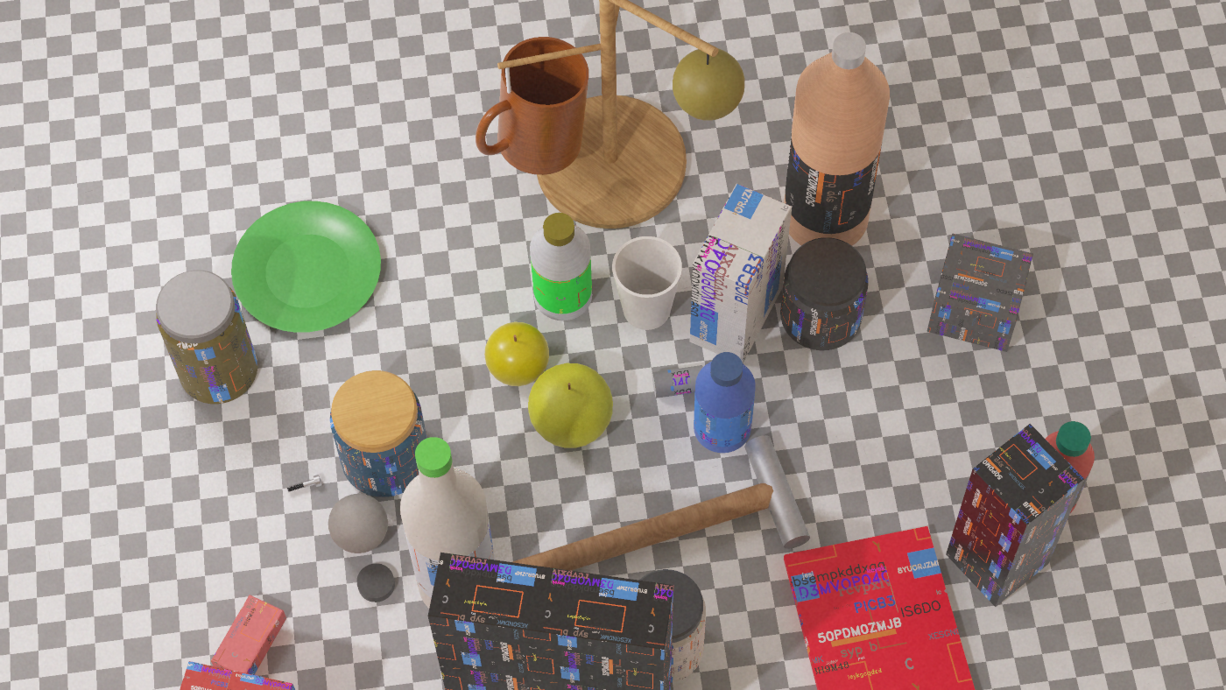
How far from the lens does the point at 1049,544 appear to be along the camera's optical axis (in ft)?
7.170

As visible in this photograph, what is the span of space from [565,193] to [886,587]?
529 mm

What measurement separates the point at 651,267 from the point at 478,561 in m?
0.506

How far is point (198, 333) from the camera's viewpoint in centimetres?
221.2

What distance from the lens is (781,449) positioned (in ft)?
7.585

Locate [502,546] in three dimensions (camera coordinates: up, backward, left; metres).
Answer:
(-0.194, -2.270, 0.106)

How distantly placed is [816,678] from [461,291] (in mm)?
537

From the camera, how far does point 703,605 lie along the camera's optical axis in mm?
2132

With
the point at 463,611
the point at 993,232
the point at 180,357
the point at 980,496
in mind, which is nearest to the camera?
the point at 463,611

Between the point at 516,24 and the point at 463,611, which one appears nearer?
the point at 463,611

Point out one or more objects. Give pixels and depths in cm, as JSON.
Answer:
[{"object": "ball", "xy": [357, 523], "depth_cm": 222.3}, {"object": "bolt", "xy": [306, 483], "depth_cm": 229.2}]

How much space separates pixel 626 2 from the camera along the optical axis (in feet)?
7.115

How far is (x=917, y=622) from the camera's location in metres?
2.219

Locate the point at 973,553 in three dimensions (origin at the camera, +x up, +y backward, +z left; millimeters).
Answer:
(-194, -2199, -335)

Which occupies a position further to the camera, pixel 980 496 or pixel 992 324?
pixel 992 324

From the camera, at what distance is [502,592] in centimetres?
193.3

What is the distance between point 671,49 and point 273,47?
0.425 meters

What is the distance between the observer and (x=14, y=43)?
253.4cm
